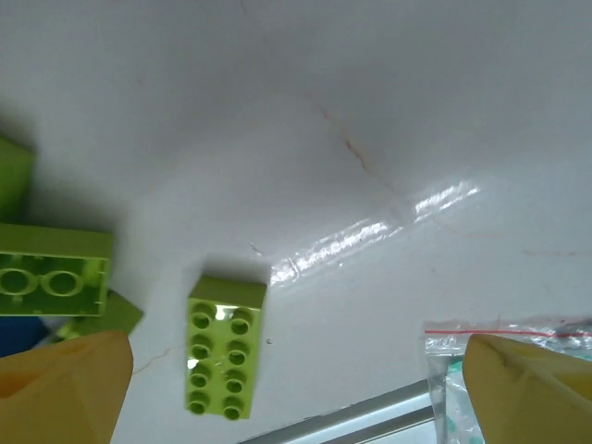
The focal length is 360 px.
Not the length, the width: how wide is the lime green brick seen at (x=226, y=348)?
1.2 inches, roughly.
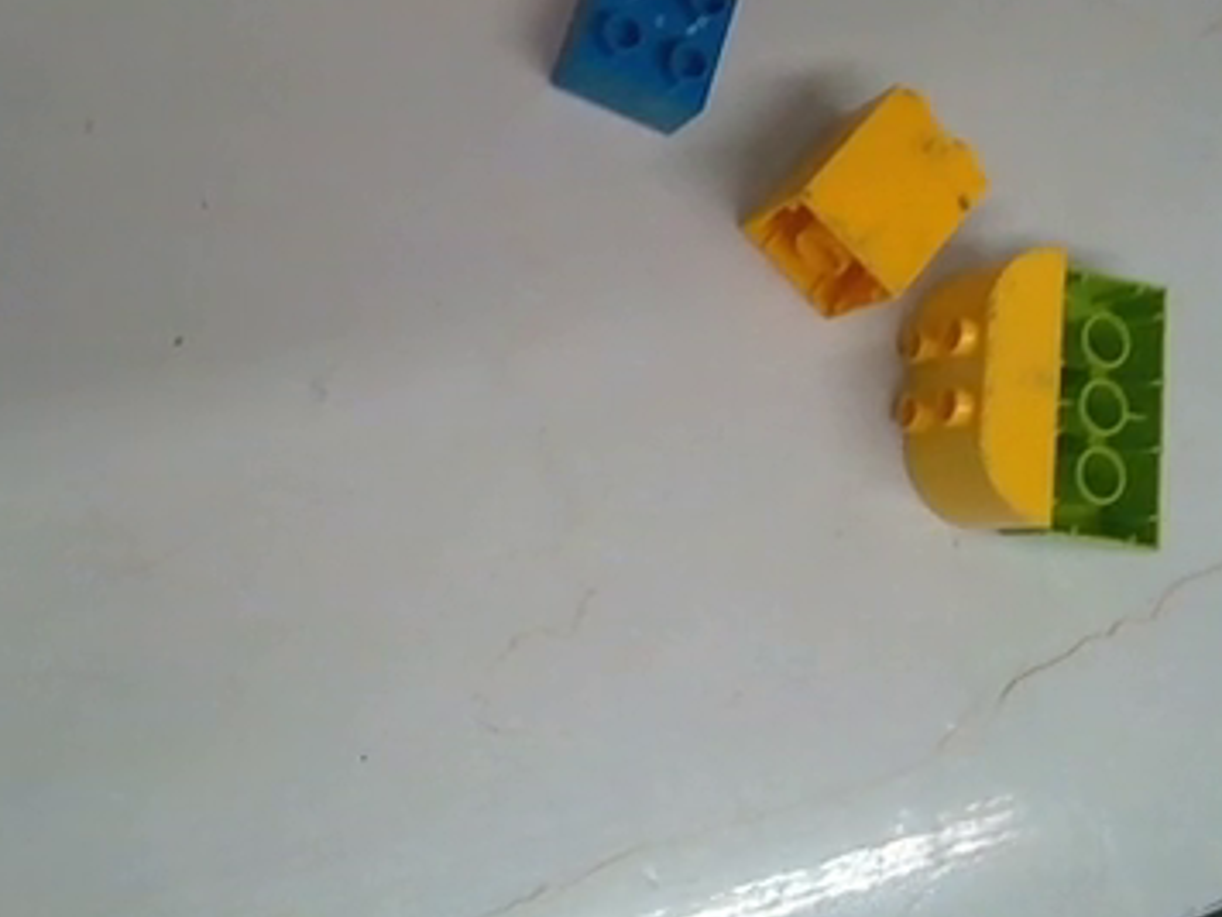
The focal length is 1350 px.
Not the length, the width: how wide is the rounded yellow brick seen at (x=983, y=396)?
1.3 inches, roughly.
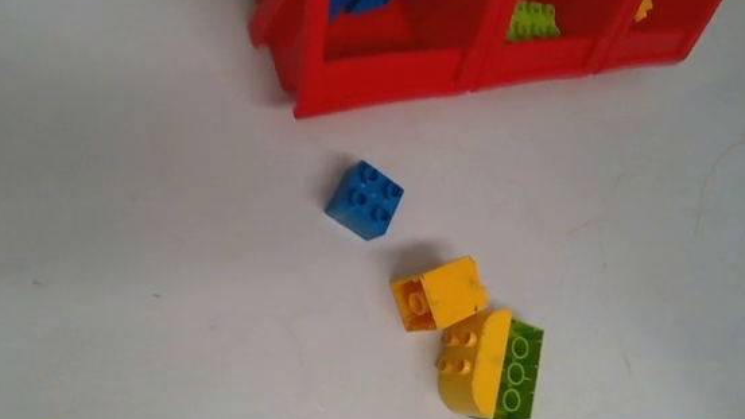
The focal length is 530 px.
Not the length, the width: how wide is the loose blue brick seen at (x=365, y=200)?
1.4 inches, roughly.
